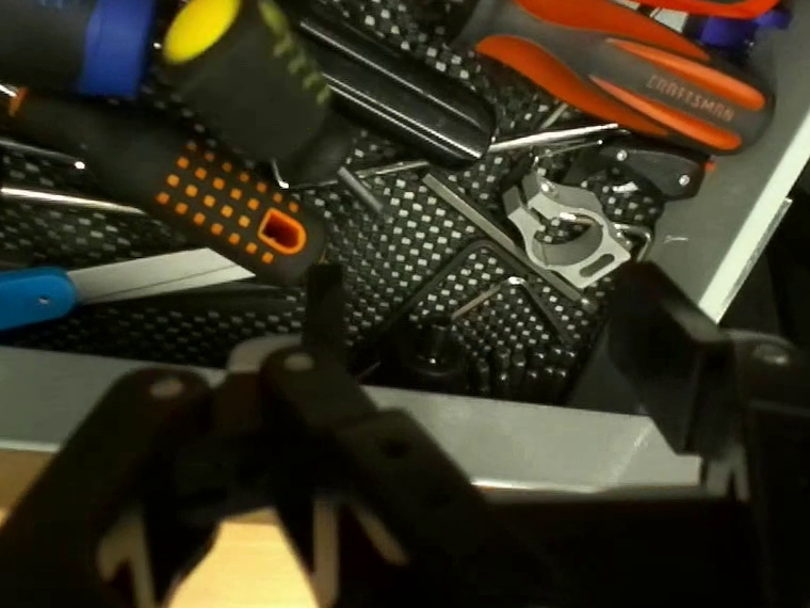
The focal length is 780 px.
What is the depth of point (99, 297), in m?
0.284
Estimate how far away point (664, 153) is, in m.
0.276
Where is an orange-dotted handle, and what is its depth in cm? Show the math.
Position in the image: (606, 59)
Opposite edges: (591, 113), (634, 11)
Size in the image = √((634 - 591)² + (113 - 11)²) = 111 px
Physical size ≈ 3.3 cm
Distance = focal length · physical size / size in the image = 780 · 3.3 / 111 = 23.2 cm
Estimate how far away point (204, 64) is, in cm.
20.9
